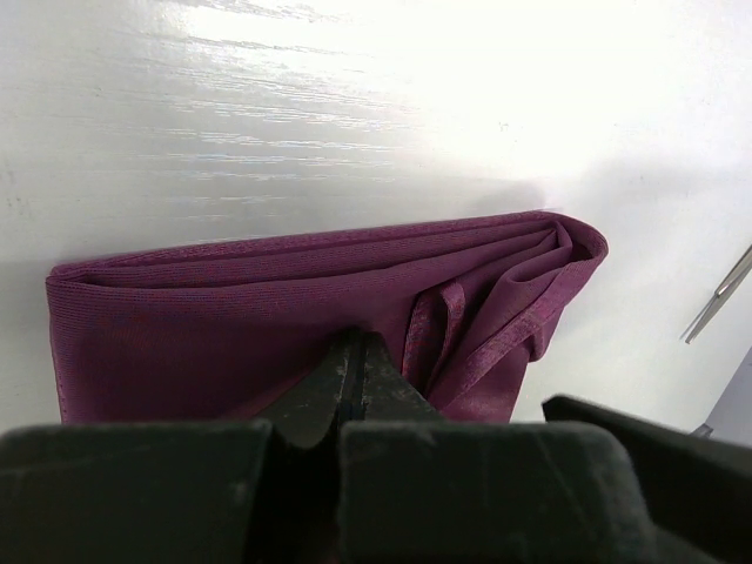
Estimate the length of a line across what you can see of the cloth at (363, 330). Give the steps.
Actual size ≈ 14.5 cm
Edge pixels: (54, 362), (560, 311)
Size in the image = sqrt((560 - 54)^2 + (362 - 311)^2) = 509 px
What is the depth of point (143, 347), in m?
0.10
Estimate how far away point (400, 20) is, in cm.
11.2
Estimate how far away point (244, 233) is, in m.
0.11
